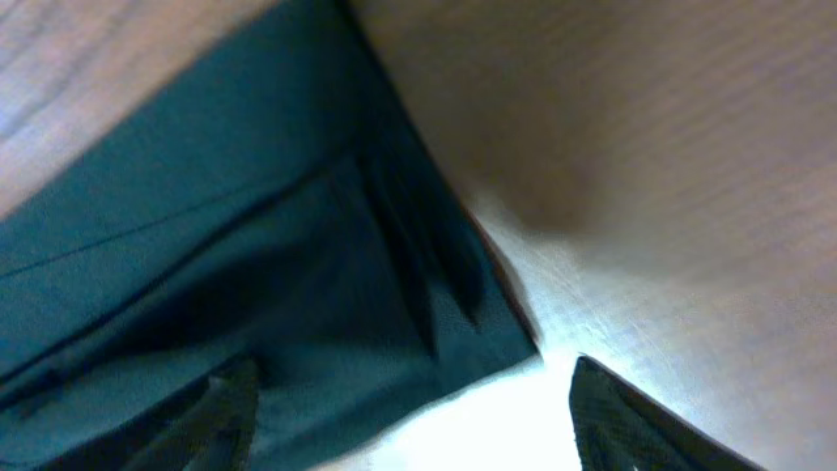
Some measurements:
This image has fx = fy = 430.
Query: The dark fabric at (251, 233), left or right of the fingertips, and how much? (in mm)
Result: Left by 55 millimeters.
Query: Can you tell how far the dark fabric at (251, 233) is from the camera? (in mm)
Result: About 143 millimeters.
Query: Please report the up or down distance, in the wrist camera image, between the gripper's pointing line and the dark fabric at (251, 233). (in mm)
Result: Up by 12 millimeters.
